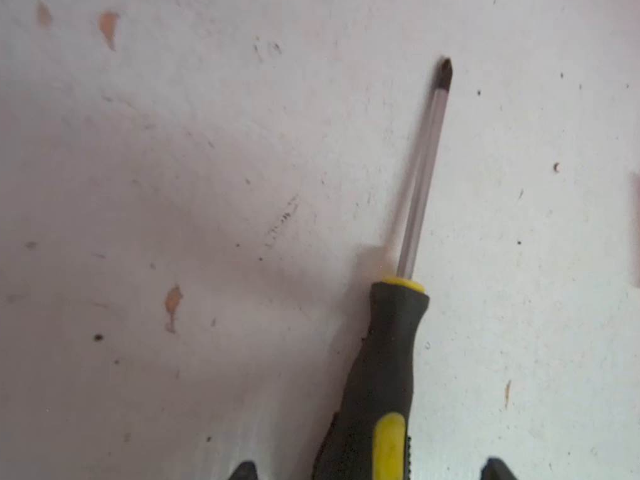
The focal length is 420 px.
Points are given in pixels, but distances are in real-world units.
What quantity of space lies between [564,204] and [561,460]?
0.100 m

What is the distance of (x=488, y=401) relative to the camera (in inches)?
5.86

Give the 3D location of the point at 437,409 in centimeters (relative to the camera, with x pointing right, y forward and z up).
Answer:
(4.1, 14.0, -5.5)

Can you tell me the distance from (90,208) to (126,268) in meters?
0.015

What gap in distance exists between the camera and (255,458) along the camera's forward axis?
0.385 ft

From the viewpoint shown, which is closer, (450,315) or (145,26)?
(145,26)

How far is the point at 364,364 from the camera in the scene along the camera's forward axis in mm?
117

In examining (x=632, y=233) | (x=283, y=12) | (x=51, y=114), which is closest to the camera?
(x=51, y=114)

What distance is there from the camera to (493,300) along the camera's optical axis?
0.495ft

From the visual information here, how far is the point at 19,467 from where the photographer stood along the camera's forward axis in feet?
0.322

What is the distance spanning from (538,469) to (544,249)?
0.272ft

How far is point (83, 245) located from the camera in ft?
0.340

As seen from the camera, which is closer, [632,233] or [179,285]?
[179,285]

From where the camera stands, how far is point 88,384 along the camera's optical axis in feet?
0.338

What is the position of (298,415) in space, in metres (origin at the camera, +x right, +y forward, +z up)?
(-0.005, 0.122, -0.048)

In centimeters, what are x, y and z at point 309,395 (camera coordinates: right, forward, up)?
(-0.2, 12.4, -4.3)

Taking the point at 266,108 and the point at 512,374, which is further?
the point at 512,374

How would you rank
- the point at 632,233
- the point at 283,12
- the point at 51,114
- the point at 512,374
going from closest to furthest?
the point at 51,114 < the point at 283,12 < the point at 512,374 < the point at 632,233

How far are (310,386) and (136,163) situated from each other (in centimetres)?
7.3

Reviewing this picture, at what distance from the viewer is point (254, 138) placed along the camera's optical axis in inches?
4.68

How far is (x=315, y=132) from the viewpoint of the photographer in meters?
0.125

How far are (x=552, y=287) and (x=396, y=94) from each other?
98mm

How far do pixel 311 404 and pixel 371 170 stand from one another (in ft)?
0.226
